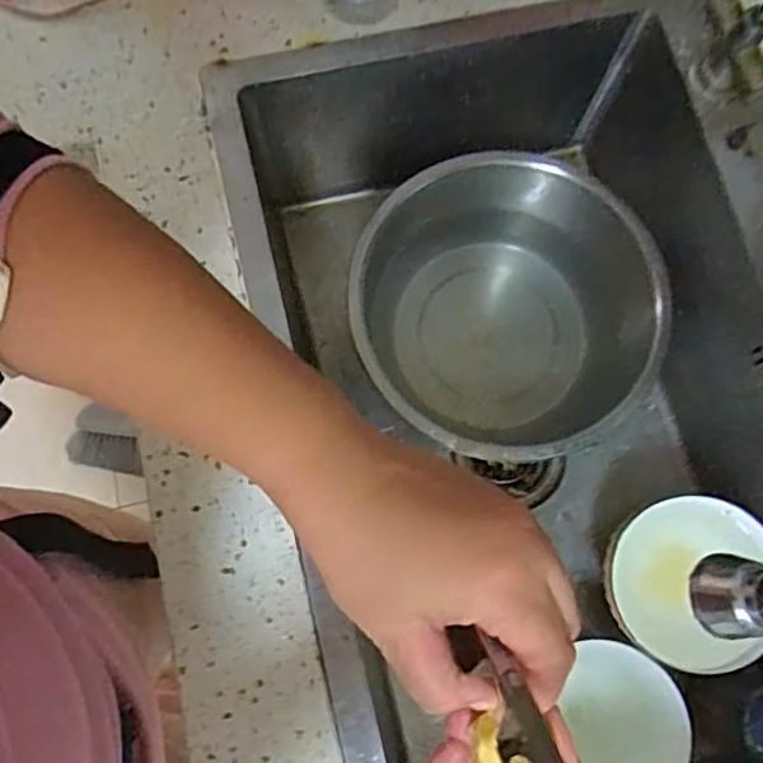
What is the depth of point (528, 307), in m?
0.614
